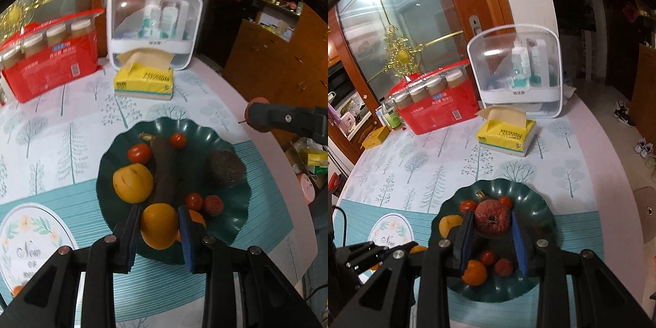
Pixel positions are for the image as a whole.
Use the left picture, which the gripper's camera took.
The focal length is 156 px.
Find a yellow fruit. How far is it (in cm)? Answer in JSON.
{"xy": [132, 185], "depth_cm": 18.2}
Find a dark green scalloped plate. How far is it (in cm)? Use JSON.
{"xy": [236, 222], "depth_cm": 20.0}
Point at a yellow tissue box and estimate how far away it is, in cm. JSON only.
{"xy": [144, 82], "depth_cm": 29.7}
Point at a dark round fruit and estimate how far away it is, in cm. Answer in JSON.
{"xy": [226, 169], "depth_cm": 20.3}
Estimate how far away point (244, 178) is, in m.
0.233
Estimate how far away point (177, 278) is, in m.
0.178
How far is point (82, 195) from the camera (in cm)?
22.0
